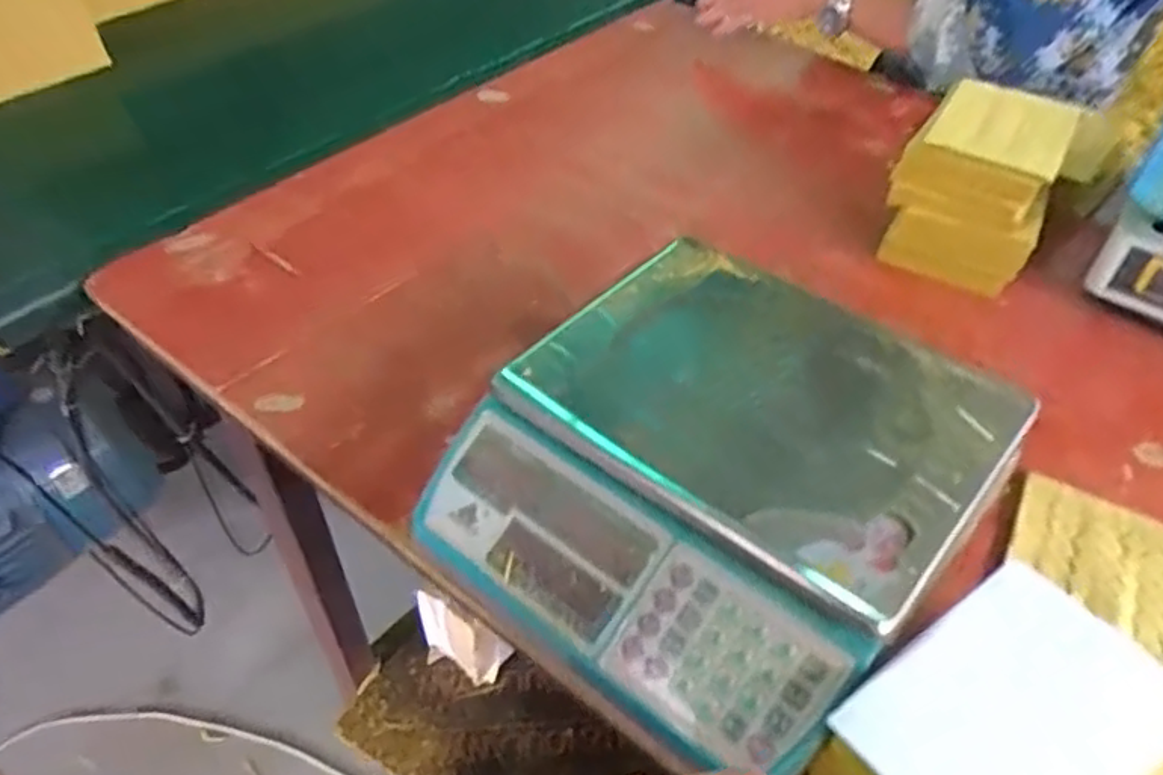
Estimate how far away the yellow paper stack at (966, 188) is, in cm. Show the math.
Edge pixels: (1006, 88), (938, 281)
Real size ≈ 19.8 cm
Apparent size = √((1006 − 938)² + (281 − 88)²) = 205 px
Focal length ≈ 850 px
Depth = focal length × real size / apparent size = 850 × 19.8 / 205 = 82.1 cm
